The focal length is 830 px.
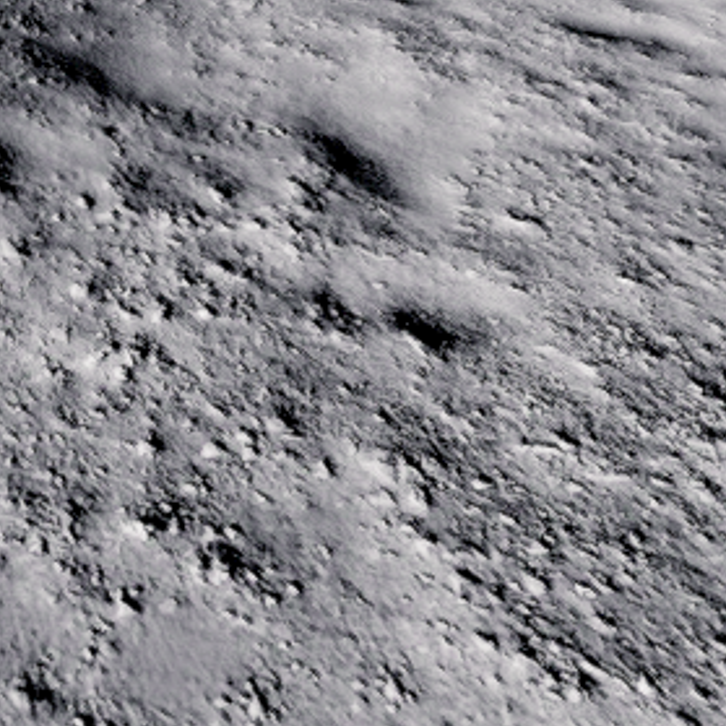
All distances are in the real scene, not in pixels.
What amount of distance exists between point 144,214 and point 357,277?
1072 millimetres

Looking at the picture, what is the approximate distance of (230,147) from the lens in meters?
4.51

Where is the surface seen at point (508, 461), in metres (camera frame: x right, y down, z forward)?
(0.47, 0.33, 3.16)

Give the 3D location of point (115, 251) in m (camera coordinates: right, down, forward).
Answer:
(-1.13, -0.51, 3.63)

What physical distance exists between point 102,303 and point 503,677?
201 centimetres

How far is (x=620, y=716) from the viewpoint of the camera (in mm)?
2478

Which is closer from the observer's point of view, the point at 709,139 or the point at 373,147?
the point at 373,147

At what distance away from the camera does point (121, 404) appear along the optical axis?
296 centimetres

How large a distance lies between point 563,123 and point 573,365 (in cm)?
230

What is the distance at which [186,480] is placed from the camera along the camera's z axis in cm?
276

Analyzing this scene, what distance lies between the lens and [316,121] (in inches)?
193

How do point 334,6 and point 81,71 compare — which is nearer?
point 81,71

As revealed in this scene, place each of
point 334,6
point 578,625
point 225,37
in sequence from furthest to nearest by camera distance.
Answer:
point 334,6, point 225,37, point 578,625

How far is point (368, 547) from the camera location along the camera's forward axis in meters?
2.72

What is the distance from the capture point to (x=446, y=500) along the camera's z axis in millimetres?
2945

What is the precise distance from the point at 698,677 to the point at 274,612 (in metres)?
1.17

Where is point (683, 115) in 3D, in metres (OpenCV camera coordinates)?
(1.95, -1.59, 5.72)

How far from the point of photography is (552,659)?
2.56 metres

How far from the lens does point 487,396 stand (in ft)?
11.1

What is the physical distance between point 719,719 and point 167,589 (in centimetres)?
150

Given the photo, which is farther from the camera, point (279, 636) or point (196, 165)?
point (196, 165)

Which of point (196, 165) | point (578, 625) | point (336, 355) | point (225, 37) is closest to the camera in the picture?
point (578, 625)

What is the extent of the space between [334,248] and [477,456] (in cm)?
129
